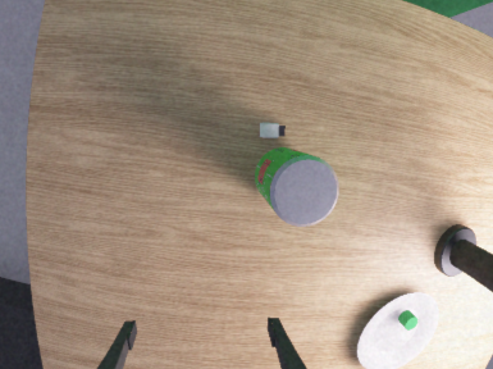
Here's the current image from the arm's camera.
how far should the hand go to the side and up or down to be in front of the point at x=297, y=171
(A) right by 91 mm; up by 49 mm
(B) left by 91 mm; up by 49 mm
(C) left by 91 mm; down by 49 mm
(D) right by 91 mm; down by 49 mm
(A) right by 91 mm; up by 49 mm
how far should the hand go to the side and up or down to be in front of the can
(A) right by 92 mm; down by 34 mm
(B) left by 92 mm; down by 34 mm
(C) left by 92 mm; up by 34 mm
(D) right by 92 mm; up by 34 mm
(D) right by 92 mm; up by 34 mm
how far should the hand go to the side and up or down to be in front of the plug
(A) left by 84 mm; down by 84 mm
(B) right by 84 mm; down by 84 mm
(C) right by 84 mm; up by 84 mm
(D) left by 84 mm; up by 84 mm
(C) right by 84 mm; up by 84 mm
